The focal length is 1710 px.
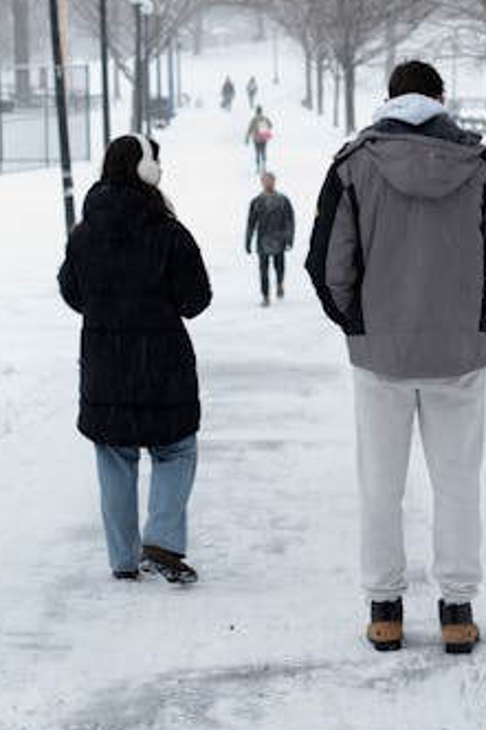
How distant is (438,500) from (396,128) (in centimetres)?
121

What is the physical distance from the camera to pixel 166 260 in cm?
655

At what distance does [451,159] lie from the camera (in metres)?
5.25

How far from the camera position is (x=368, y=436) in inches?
216

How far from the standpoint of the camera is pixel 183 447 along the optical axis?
21.7ft

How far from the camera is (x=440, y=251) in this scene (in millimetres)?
5322

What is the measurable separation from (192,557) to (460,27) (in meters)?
35.2

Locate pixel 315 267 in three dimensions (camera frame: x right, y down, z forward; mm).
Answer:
(230, -310, 5378)

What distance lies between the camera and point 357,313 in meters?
5.41

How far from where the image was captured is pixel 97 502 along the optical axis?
322 inches

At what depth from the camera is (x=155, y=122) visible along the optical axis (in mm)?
61218

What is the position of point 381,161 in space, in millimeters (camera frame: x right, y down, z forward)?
(431, -632, 5270)

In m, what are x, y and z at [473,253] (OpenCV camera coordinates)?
(0.73, -0.35, 5.35)

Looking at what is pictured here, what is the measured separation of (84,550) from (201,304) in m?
1.27

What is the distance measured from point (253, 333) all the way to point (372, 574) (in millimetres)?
9565

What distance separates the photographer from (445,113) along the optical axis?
207 inches

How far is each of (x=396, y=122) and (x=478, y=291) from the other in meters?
0.59
